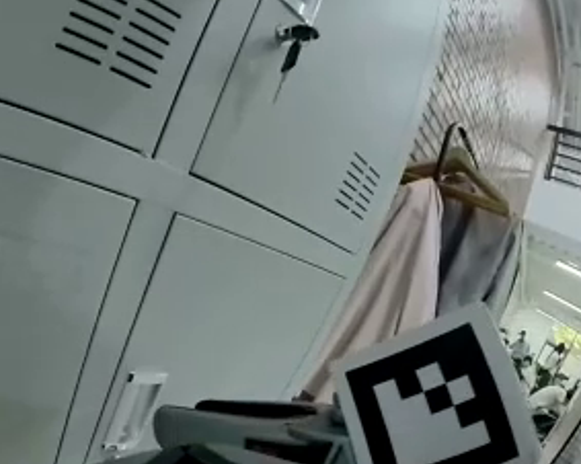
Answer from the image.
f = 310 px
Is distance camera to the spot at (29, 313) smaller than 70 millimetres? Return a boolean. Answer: False
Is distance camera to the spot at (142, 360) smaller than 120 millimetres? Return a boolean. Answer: False
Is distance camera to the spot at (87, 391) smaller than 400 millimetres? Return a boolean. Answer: True
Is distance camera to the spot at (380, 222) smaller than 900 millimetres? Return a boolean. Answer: True
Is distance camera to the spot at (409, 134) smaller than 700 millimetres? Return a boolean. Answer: True
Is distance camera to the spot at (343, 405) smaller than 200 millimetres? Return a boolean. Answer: True
